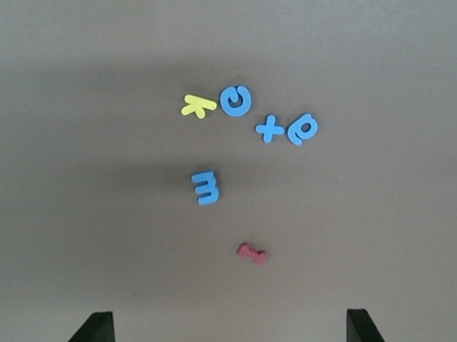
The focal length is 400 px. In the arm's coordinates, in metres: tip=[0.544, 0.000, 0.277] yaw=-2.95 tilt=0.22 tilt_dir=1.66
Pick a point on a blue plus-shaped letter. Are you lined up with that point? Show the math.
Blue plus-shaped letter: at (268, 129)
Going straight down, the gripper lands at: (249, 145)
Error right in the image ≈ 0.022 m
Error up in the image ≈ 0.018 m
Image right, in the arm's axes = (cos(yaw), sin(yaw)) = (cos(-2.95), sin(-2.95)) = (-0.982, -0.190)
Image up, in the arm's axes = (-sin(yaw), cos(yaw)) = (0.190, -0.982)
Move = error right * image right + error up * image up = 0.022 * (-0.982, -0.190) + 0.018 * (0.190, -0.982) = (-0.018, -0.022) m
New position = tip + move = (0.544, 0.000) + (-0.018, -0.022) = (0.526, -0.022) m
Distance to move = sqrt((-0.018)^2 + (-0.022)^2) = 0.028 m
Lined up (within 0.02 m)? 0.028 >= 0.02, so no
